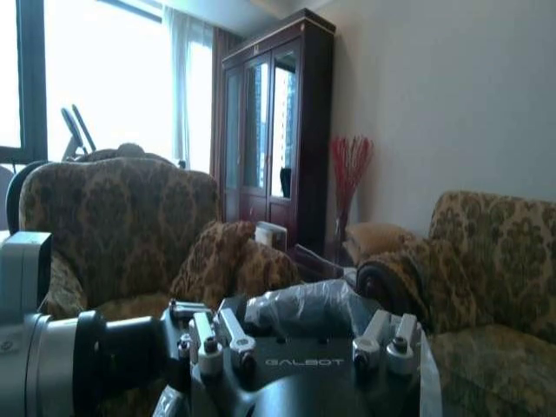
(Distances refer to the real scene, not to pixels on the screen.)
distance the spot at pixel column 425, row 28 to the spot at pixel column 385, row 148:
0.73 m
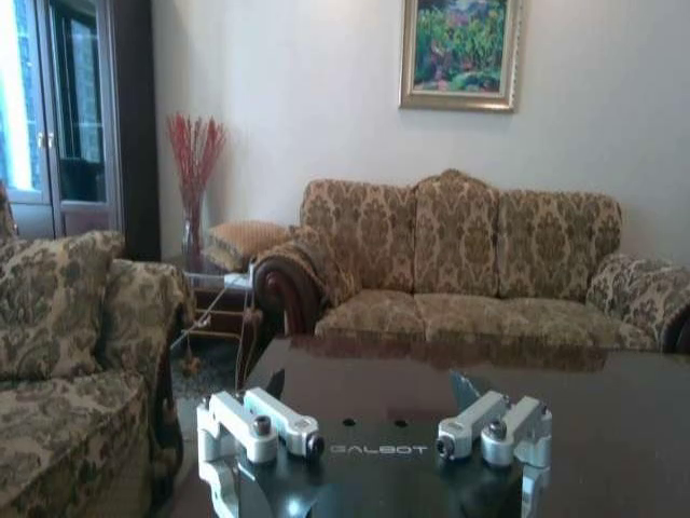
distance the spot at pixel column 265, row 362 to the spot at pixel column 240, row 329:
0.84 m
